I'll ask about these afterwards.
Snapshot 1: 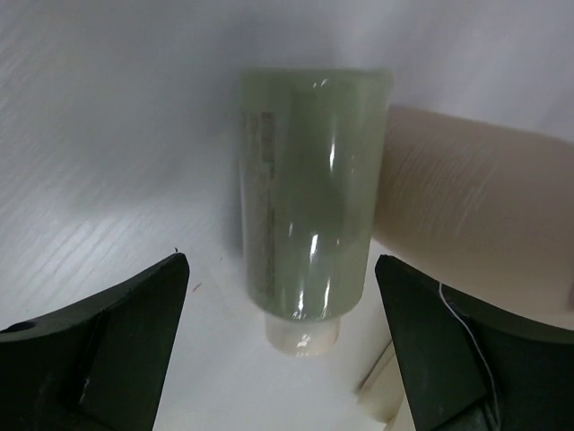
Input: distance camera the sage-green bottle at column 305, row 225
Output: 6.2 in.
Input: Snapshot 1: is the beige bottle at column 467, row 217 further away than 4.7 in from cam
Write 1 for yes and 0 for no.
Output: 1
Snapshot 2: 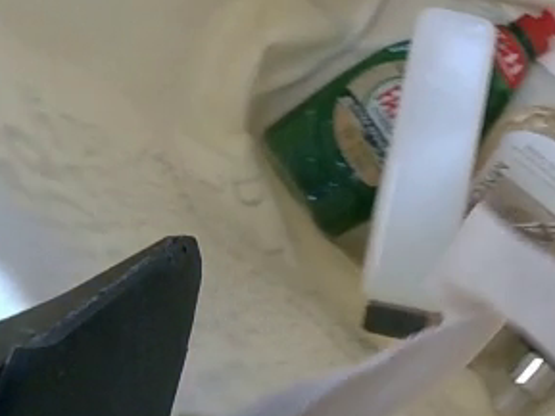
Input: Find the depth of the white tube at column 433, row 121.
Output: 16.0 in.
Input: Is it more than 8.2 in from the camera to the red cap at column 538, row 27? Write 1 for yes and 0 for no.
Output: 1
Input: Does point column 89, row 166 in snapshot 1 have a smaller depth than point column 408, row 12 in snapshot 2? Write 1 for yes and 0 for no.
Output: 1
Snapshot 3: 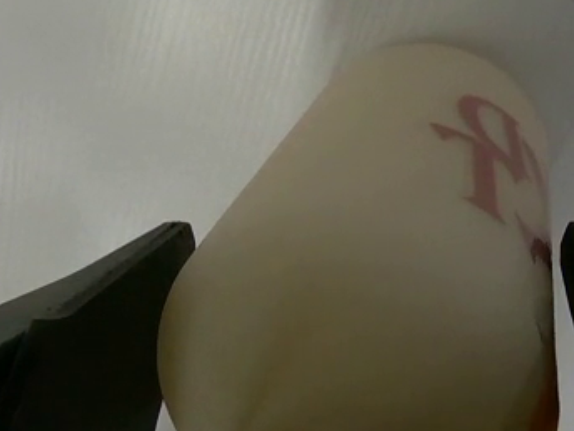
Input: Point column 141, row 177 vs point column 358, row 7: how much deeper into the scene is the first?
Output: 2.5 in.
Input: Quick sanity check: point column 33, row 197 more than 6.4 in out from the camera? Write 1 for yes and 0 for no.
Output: 1
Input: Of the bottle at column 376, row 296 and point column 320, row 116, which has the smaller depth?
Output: The bottle at column 376, row 296.
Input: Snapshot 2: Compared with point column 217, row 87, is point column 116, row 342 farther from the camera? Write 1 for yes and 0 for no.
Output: 0
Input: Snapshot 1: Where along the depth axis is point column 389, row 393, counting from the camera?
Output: 12.4 in.
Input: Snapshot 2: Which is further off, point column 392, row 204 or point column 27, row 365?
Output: Point column 392, row 204.
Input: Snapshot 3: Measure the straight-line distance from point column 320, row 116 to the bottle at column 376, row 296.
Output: 2.5 in.
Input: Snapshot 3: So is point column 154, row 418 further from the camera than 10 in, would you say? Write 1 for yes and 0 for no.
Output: 0
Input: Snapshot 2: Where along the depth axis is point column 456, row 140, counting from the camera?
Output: 16.0 in.
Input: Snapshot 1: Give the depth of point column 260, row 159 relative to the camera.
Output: 6.0 in.
